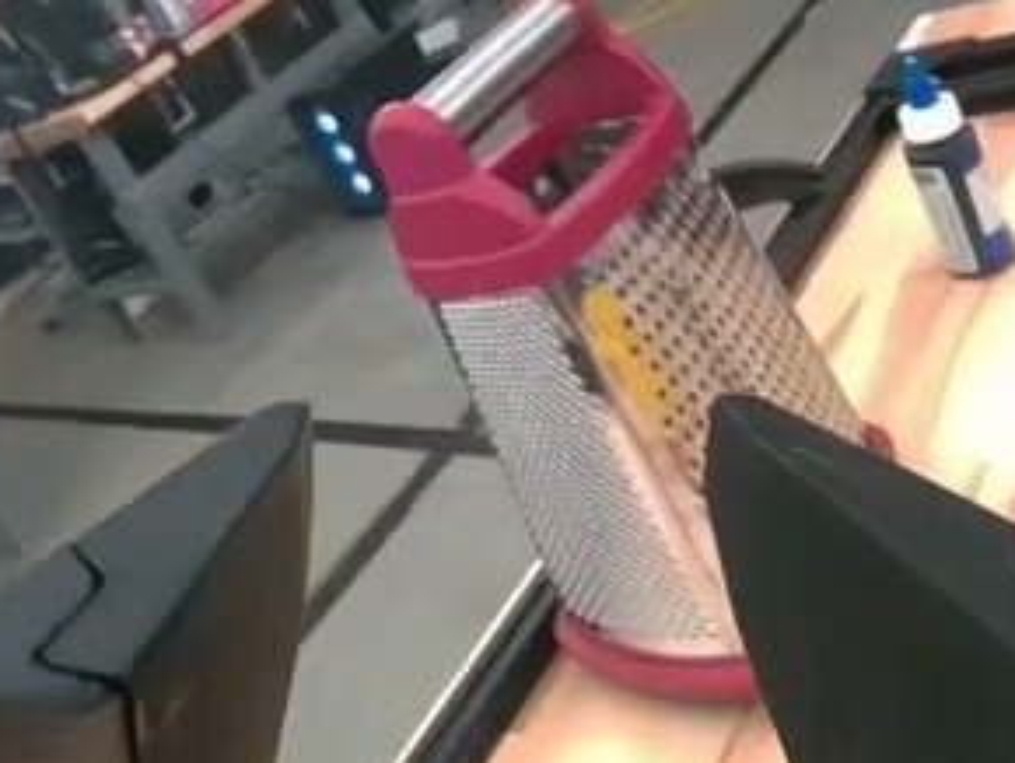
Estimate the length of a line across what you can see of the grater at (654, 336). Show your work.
Physical size: about 12.7 cm
Endpoints: (479, 410), (779, 284)
Size in the image = sqrt((779 - 479)^2 + (410 - 284)^2) = 325 px
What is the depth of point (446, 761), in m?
0.459
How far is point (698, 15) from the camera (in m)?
4.226
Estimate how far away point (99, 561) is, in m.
0.071
